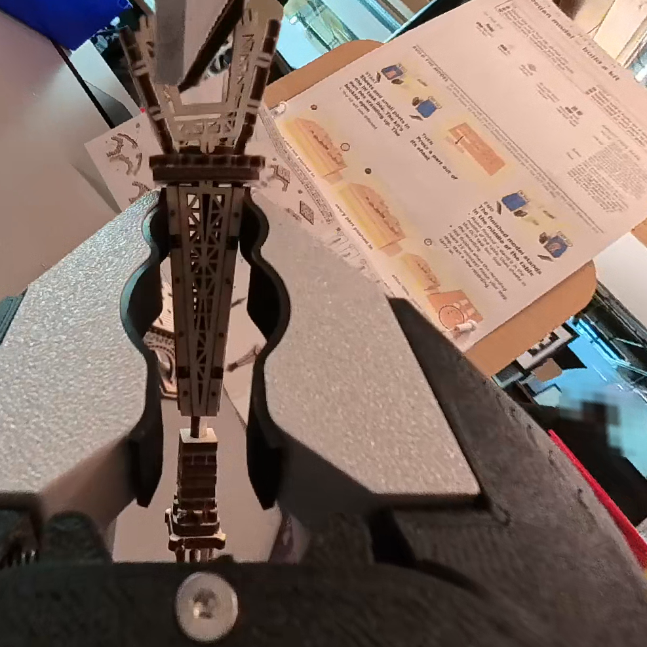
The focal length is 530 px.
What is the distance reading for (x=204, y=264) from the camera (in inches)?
4.90

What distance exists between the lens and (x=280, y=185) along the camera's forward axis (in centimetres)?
46.5

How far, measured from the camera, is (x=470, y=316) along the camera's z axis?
50.6 centimetres

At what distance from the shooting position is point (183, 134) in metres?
0.113

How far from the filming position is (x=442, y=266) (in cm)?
51.0

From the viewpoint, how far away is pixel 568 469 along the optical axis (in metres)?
0.079

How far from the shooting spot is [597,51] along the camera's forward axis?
2.099 feet

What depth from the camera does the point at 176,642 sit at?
0.168ft

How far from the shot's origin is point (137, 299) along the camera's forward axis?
9.3 centimetres
